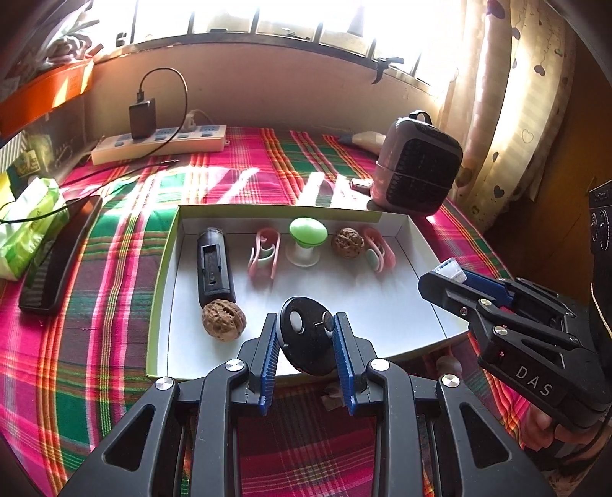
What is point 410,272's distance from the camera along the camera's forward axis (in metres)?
0.236

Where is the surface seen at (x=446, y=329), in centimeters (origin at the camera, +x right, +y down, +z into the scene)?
(13.6, 6.7, 19.1)

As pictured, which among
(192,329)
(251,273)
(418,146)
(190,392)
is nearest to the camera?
(190,392)

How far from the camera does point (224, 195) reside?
0.255 metres

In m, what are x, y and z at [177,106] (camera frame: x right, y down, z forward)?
(-0.276, -0.329, 0.371)

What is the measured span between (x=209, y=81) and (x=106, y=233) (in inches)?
15.32

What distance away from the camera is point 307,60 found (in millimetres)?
373

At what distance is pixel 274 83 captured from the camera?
1.314 feet

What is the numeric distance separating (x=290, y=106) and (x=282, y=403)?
0.540 metres

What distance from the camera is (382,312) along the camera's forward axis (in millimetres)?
195

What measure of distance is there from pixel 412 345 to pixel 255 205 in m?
0.183

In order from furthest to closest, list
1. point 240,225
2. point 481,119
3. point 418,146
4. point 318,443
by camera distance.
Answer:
point 481,119 > point 418,146 > point 240,225 > point 318,443

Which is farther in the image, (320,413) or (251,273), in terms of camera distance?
(251,273)

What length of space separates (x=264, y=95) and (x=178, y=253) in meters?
0.424

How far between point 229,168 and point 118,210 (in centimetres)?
16.3

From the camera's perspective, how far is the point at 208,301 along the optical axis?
15.2 centimetres

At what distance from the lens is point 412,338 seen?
0.183 metres

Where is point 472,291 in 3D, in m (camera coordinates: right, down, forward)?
(0.093, 0.017, 0.107)

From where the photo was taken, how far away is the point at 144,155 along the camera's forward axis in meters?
0.287

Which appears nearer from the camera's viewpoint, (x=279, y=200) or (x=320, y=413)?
(x=320, y=413)

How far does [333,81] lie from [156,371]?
0.584 meters

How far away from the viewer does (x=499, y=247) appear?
2.514ft

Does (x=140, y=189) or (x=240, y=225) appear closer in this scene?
(x=240, y=225)
